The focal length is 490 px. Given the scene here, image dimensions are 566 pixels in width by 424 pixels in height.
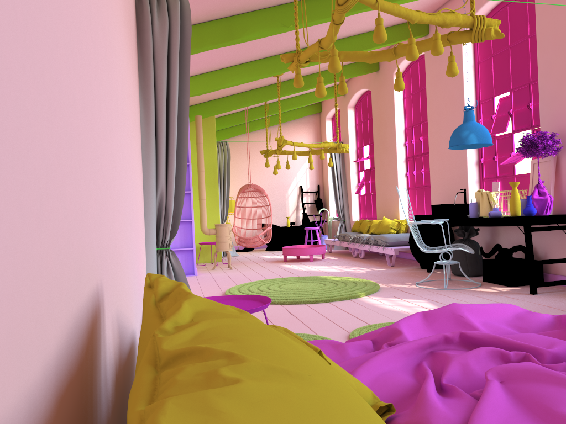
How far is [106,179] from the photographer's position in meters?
1.56

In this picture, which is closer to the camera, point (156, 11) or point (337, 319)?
point (156, 11)

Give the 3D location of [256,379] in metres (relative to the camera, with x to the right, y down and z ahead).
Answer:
(-0.04, 0.22, 0.66)

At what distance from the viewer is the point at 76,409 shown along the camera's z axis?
0.95m

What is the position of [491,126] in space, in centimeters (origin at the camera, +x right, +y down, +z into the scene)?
(299, -131, 704)

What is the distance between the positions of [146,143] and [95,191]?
2.27m

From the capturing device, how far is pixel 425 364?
181 cm

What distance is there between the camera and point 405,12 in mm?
3633

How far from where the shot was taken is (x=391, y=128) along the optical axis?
971 centimetres

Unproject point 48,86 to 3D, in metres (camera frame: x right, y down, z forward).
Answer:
(-0.41, -0.23, 0.85)

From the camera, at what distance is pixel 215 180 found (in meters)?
10.4

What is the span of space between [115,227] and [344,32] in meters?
6.65

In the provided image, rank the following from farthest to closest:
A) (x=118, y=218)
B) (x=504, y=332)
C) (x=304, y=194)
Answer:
1. (x=304, y=194)
2. (x=504, y=332)
3. (x=118, y=218)

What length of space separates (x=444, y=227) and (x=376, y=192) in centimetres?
327

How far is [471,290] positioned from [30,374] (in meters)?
5.47

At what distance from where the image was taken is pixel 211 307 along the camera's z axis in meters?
1.03

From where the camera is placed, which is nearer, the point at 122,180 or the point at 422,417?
the point at 422,417

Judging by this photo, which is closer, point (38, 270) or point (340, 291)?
point (38, 270)

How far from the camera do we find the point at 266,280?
6714 mm

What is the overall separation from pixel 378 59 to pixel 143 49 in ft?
7.04

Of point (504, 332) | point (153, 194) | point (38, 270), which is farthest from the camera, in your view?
point (153, 194)

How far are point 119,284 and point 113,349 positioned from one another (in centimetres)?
29

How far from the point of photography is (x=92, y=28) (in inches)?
55.4
